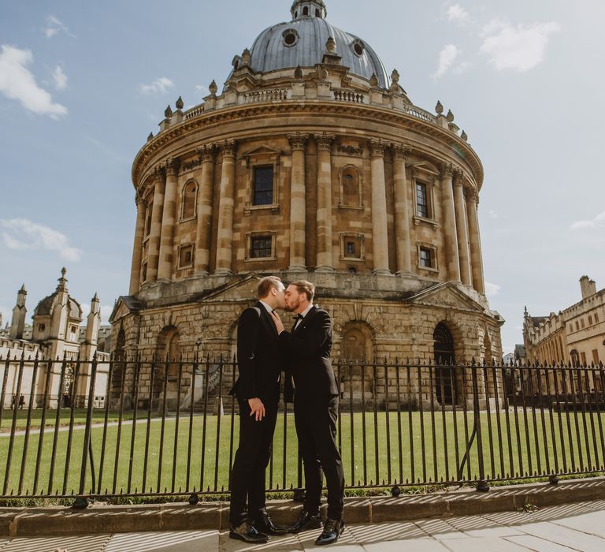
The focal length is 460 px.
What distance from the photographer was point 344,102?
84.9 ft

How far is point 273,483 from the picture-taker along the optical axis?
681cm

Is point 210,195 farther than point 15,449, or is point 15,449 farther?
point 210,195

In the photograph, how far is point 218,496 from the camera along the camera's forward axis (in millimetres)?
5895

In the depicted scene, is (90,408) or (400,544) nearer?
(400,544)

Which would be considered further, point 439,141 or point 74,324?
point 74,324

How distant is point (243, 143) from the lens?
27.0 metres

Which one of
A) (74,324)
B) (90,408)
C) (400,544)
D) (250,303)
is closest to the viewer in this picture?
(400,544)

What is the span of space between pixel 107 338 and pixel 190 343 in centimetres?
4980

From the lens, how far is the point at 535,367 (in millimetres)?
7121

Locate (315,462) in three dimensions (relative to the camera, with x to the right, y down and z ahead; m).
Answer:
(0.14, 2.03, 5.03)

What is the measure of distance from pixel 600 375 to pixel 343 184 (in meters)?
19.8

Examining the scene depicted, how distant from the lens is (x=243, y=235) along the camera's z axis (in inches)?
1013

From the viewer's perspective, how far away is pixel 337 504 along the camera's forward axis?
4.64m

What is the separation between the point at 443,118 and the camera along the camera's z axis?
2953 centimetres

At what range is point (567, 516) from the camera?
5535mm

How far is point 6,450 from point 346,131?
2203 centimetres

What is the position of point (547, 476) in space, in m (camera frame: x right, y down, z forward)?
(3.60, 2.95, 6.80)

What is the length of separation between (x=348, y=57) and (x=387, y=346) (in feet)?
79.3

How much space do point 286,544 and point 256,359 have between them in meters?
1.82

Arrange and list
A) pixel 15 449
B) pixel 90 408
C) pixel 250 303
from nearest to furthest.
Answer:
pixel 90 408
pixel 15 449
pixel 250 303

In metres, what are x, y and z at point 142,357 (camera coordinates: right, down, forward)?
(-9.07, 4.61, 26.17)

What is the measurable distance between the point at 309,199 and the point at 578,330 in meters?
35.4
